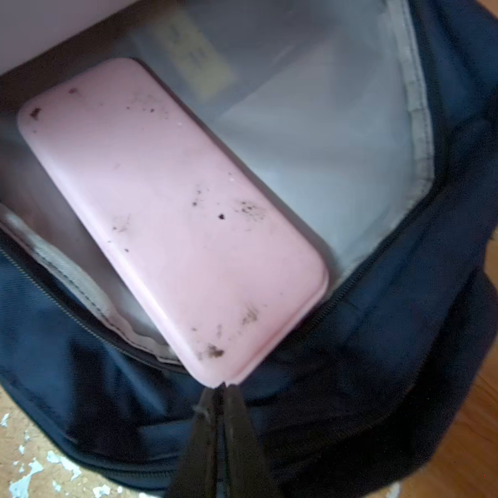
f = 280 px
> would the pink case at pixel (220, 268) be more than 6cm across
yes
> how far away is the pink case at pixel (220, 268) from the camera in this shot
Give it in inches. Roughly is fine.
That's 6in.
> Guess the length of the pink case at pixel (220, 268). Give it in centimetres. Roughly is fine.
I'd put the pink case at pixel (220, 268) at 19cm.
